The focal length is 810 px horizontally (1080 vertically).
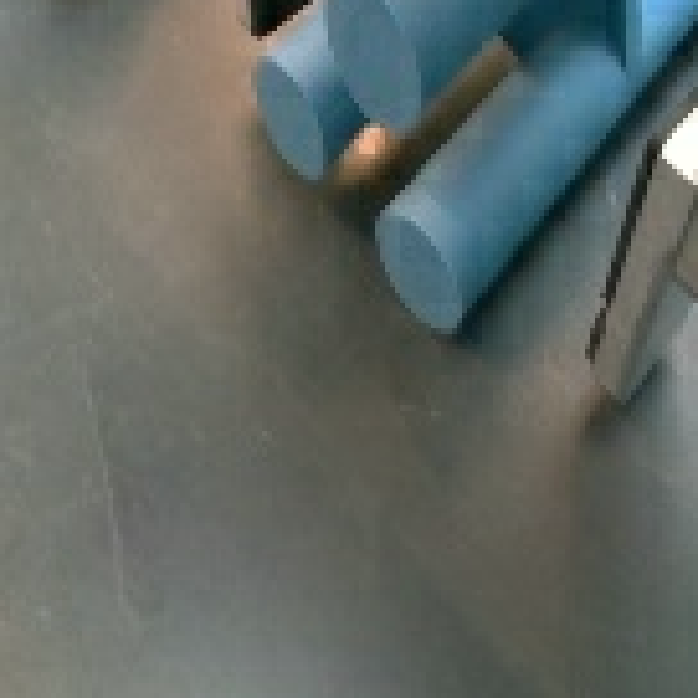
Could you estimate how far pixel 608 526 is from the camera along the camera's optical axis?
119 mm

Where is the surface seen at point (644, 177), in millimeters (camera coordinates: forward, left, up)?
(107, -40, 18)

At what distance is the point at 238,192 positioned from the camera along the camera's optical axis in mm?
157

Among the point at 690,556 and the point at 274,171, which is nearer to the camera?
the point at 690,556

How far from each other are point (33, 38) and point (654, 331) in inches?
5.67

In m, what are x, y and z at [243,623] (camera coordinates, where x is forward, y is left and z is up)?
(0.115, 0.015, -0.029)

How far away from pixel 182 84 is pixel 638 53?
0.094 m

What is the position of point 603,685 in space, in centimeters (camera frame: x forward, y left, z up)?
(10.8, -3.4, -3.4)

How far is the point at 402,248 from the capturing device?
0.436ft

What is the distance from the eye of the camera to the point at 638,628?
0.366ft

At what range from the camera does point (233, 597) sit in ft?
0.384

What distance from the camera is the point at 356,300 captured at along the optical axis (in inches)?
5.60

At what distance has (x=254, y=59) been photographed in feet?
0.579

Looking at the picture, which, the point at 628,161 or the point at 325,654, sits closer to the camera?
the point at 325,654

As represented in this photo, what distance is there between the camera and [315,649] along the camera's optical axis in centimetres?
11.3

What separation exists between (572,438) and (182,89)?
9.9 centimetres

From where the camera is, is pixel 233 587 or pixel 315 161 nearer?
pixel 233 587

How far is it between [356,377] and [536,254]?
38mm

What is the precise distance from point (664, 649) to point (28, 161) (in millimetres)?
135

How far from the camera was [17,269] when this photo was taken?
15.0 centimetres

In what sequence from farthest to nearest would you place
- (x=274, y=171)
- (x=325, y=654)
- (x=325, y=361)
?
(x=274, y=171) → (x=325, y=361) → (x=325, y=654)

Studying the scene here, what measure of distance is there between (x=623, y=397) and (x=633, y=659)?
0.102 feet

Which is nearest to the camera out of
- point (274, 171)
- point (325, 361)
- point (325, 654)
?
point (325, 654)
